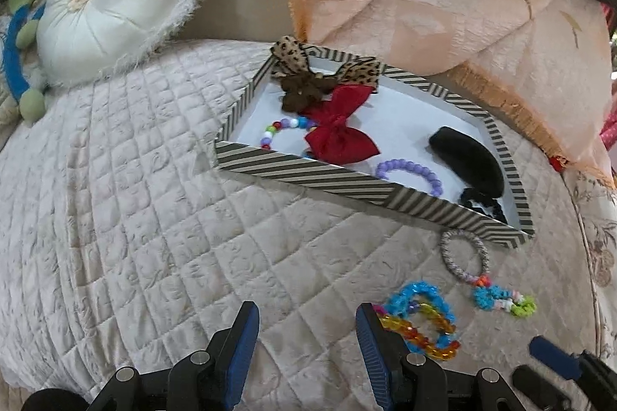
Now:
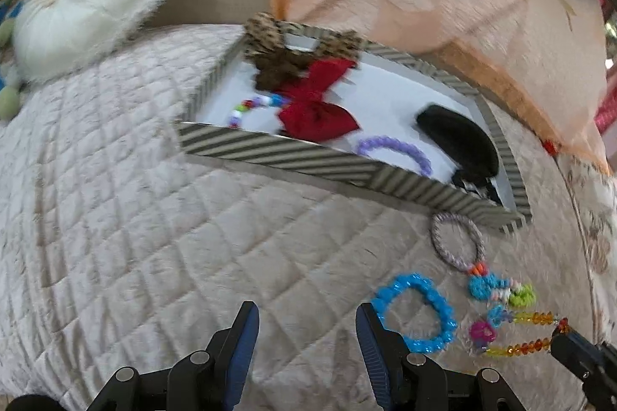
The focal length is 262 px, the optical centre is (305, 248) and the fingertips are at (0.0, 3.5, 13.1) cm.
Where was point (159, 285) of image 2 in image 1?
[197, 288]
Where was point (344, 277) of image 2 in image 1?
[364, 286]
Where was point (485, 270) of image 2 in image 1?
[489, 282]
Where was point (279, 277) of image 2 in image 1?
[307, 284]
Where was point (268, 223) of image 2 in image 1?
[298, 236]
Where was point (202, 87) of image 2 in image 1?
[234, 108]
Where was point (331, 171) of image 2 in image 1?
[352, 191]
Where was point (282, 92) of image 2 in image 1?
[307, 115]
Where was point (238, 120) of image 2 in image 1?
[268, 140]
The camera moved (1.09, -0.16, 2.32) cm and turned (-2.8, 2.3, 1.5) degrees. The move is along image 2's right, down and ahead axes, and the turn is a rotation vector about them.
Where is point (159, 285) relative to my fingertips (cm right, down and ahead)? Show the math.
In image 1: (197, 288)
Lens distortion: too large to triangulate
Depth ~ 14.4 cm
Right of the camera ~ -9.2 cm
Down from the camera ~ 2.3 cm
Offset = (right, down, depth) - fingertips = (-9.2, 2.3, 14.4) - (0.0, 3.5, 13.1) = (-9.2, -1.2, 1.3) cm
Between the fingers? no
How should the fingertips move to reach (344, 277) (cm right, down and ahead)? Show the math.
In image 1: (364, 286)
Lens distortion: small
Without the rotation = (364, 286) rotated by (2.8, -2.3, -1.5) degrees = (354, 271)
Shift in x = 354 - 344 = 10 px
Pixels from centre = 354 - 305 = 49 px
Depth = (focal length * move right - pixels from centre * move ahead) / shift = (262 * 1.09 - 49 * 2.32) / 10 = (285.58 - 113.68) / 10 = 171.9 / 10 = 17.2 cm
Right of the camera = (x - centre x) * depth / focal length = (344 - 305) * 17.2 / 262 = 2.6 cm
Down from the camera = (y - centre y) * depth / focal length = (277 - 248) * 17.2 / 262 = 1.9 cm
Offset = (right, down, depth) - fingertips = (2.6, 1.9, 17.2) - (0.0, 3.5, 13.1) = (2.6, -1.6, 4.1) cm
Between the fingers? no
